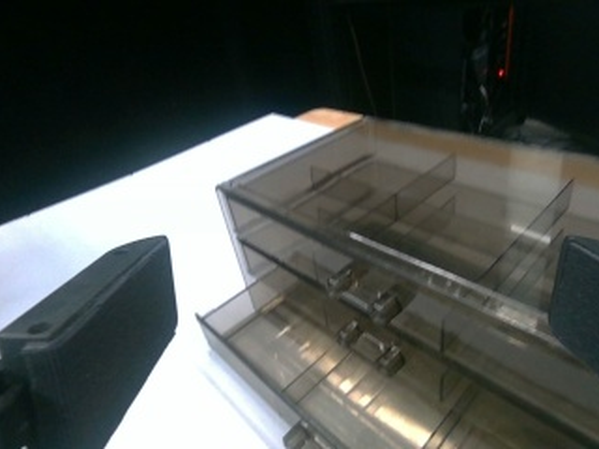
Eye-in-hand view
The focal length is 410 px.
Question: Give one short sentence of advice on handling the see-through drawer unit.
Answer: Push or pull the drawers gently by their handles so the thin plastic doesn't crack.

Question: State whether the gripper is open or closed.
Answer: The gripper is open.

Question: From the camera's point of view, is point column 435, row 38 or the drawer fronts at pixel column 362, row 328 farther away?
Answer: Probably point column 435, row 38.

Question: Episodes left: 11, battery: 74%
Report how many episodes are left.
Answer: 11 episodes

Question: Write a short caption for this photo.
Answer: Translucent drawer organizer between gripper fingers

